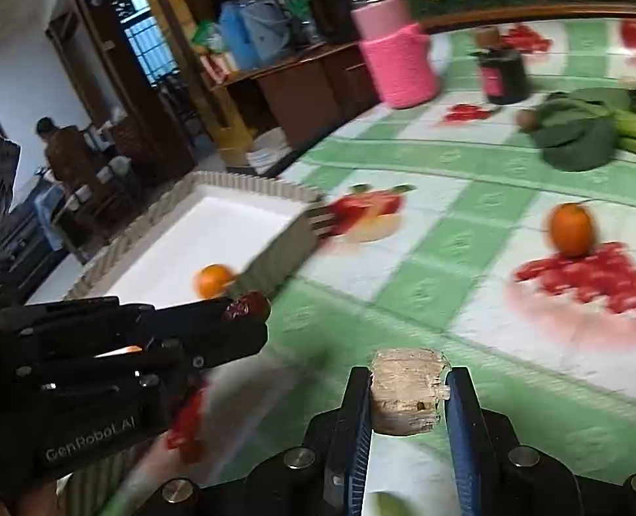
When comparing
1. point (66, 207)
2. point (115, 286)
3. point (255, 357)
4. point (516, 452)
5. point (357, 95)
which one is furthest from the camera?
point (66, 207)

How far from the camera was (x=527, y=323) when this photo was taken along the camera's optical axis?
0.610ft

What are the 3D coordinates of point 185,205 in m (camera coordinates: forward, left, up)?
(0.463, 0.160, 0.063)

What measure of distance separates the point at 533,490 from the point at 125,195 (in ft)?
11.78

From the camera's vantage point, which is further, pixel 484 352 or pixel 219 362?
pixel 484 352

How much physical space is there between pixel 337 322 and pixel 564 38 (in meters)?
0.48

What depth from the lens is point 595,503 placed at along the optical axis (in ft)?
0.17

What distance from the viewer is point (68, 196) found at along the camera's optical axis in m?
2.84

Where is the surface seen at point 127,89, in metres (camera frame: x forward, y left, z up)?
(3.170, 1.805, 1.512)

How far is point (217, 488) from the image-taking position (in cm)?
7.7

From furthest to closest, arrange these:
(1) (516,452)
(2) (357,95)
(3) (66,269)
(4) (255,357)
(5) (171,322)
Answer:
(3) (66,269) → (2) (357,95) → (4) (255,357) → (5) (171,322) → (1) (516,452)

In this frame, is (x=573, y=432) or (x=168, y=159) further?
(x=168, y=159)

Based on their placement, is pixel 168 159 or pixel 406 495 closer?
pixel 406 495

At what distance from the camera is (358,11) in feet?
1.41

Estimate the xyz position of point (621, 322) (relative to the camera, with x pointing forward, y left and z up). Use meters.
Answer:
(0.157, -0.149, -0.031)

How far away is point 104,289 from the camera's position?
40.8 centimetres

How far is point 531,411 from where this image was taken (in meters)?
0.15

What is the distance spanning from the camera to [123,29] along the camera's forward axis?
2.98 metres

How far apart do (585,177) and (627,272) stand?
10.5cm

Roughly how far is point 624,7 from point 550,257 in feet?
3.58

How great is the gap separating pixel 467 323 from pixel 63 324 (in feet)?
0.67

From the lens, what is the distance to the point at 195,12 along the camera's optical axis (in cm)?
176.4

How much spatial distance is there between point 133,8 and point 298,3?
13.313 feet
